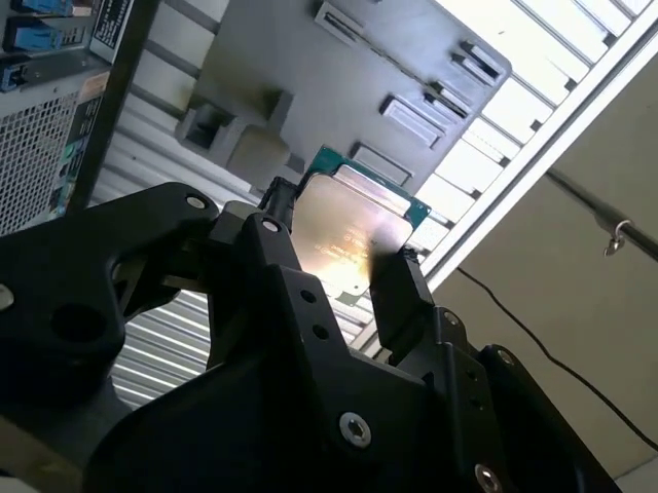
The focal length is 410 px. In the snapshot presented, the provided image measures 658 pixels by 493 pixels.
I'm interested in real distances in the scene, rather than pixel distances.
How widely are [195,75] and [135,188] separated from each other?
126mm

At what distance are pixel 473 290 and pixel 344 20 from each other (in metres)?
1.340

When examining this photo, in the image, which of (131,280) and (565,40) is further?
(565,40)

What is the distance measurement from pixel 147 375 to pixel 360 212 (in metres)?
0.499

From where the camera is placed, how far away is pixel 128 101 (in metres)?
0.347

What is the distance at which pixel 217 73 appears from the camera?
33.2cm

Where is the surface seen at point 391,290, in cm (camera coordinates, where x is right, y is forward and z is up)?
(2.1, 13.7, -1.5)

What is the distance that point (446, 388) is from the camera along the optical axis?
84mm

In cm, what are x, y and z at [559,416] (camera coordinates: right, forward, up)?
(5.5, 9.6, -4.1)

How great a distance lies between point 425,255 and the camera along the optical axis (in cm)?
43.5

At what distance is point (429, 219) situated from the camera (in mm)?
411

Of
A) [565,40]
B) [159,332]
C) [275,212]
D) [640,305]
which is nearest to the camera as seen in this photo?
[275,212]

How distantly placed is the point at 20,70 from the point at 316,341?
0.229 meters

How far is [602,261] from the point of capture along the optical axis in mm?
1394

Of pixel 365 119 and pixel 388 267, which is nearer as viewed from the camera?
pixel 388 267

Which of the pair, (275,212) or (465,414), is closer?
(465,414)

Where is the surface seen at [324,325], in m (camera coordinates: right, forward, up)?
(-0.001, 0.080, -0.016)

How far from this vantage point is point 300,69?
0.330m

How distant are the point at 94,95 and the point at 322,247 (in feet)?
0.901

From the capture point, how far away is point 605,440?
79.91 inches

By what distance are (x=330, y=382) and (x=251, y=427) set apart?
0.57 inches

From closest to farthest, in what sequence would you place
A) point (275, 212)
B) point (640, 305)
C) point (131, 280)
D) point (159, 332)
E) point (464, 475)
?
point (464, 475), point (131, 280), point (275, 212), point (159, 332), point (640, 305)

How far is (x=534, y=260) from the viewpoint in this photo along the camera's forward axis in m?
1.387
